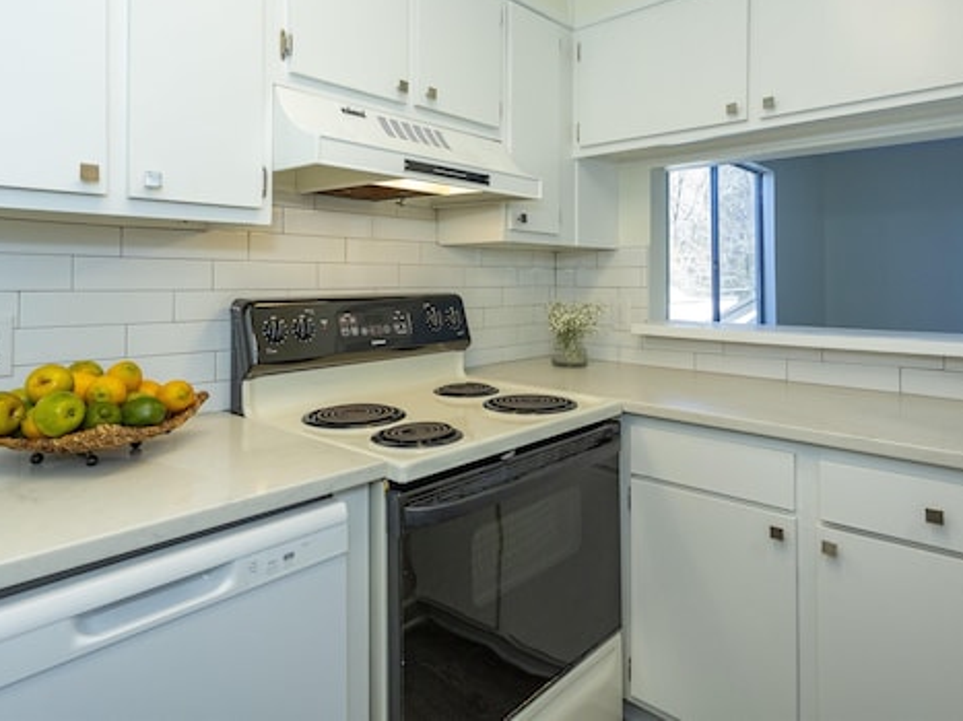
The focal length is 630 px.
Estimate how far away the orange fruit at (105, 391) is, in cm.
114.9
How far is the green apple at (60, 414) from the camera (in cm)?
107.1
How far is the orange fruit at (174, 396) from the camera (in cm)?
124.6
